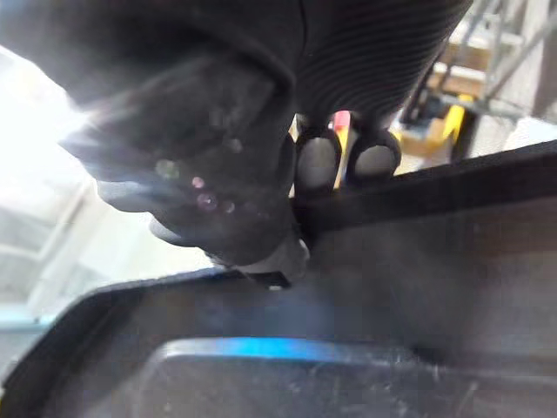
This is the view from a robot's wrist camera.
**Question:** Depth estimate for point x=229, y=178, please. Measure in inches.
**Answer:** The camera is separated from point x=229, y=178 by 2.8in.

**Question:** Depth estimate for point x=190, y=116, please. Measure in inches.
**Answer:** The camera is separated from point x=190, y=116 by 2.0in.

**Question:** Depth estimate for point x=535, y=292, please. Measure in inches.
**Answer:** The camera is separated from point x=535, y=292 by 4.3in.

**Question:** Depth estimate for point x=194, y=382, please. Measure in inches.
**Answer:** The camera is separated from point x=194, y=382 by 6.0in.

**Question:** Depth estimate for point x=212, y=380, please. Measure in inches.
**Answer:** The camera is separated from point x=212, y=380 by 5.8in.

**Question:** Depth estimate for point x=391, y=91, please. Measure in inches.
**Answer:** The camera is separated from point x=391, y=91 by 3.7in.

